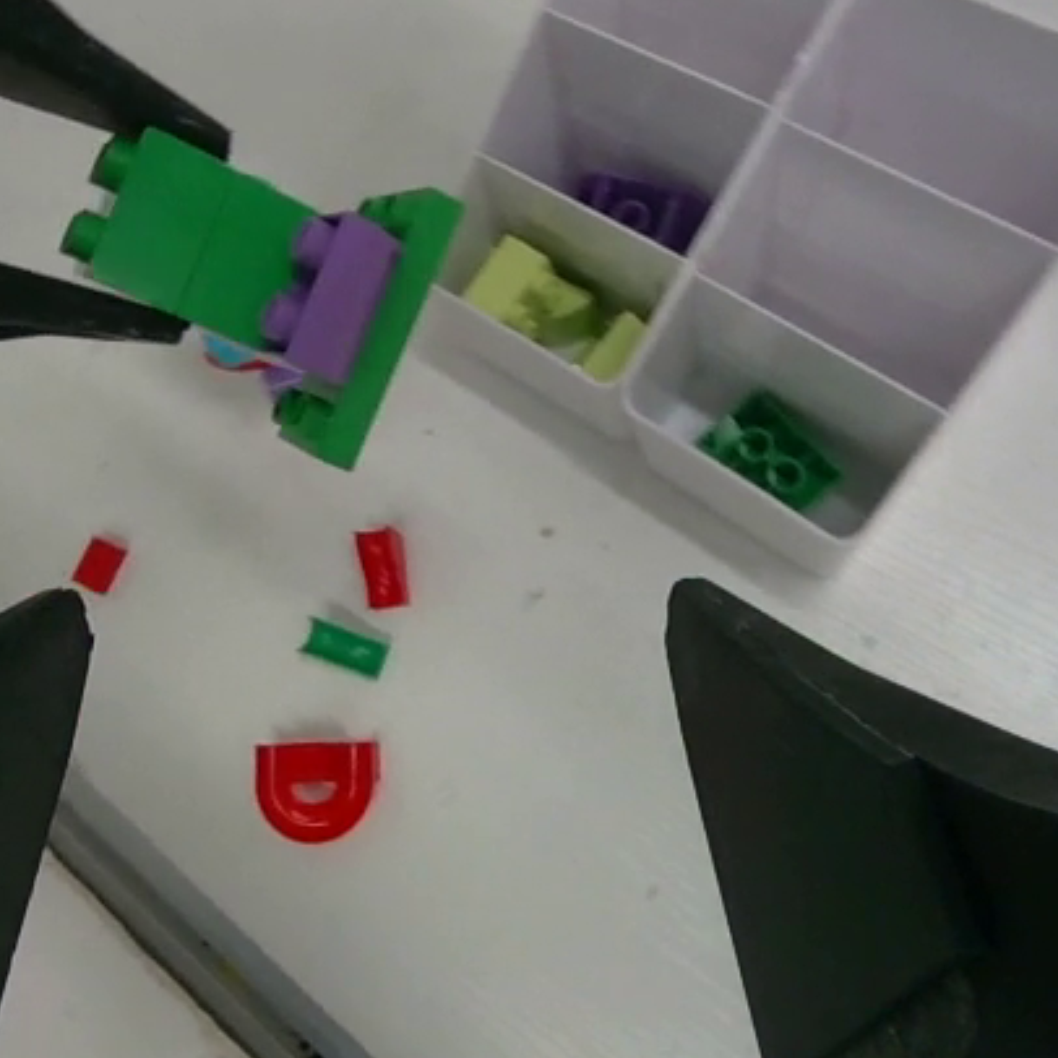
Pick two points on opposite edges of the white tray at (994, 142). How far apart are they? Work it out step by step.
Physical span: about 19.3 cm
Edge pixels: (510, 84), (1002, 330)
Span in pixels = sqrt((1002 - 510)^2 + (330 - 84)^2) = 550 px
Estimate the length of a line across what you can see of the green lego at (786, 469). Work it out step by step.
Physical span: about 4.5 cm
Edge pixels: (731, 414), (816, 499)
Span in pixels = sqrt((816 - 731)^2 + (499 - 414)^2) = 120 px
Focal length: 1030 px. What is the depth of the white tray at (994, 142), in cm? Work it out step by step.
Distance from the camera = focal length * physical span / span in pixels = 1030 * 19.3 / 550 = 36.1 cm
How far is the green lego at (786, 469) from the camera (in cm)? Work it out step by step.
Distance from the camera = focal length * physical span / span in pixels = 1030 * 4.5 / 120 = 38.6 cm
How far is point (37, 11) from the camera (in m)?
0.174
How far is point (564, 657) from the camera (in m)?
0.415
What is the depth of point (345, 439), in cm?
22.3
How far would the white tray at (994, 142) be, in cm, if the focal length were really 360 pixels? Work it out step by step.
Distance from the camera = focal length * physical span / span in pixels = 360 * 19.3 / 550 = 12.6 cm
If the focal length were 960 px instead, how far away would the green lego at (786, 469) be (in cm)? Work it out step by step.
Distance from the camera = focal length * physical span / span in pixels = 960 * 4.5 / 120 = 36.0 cm
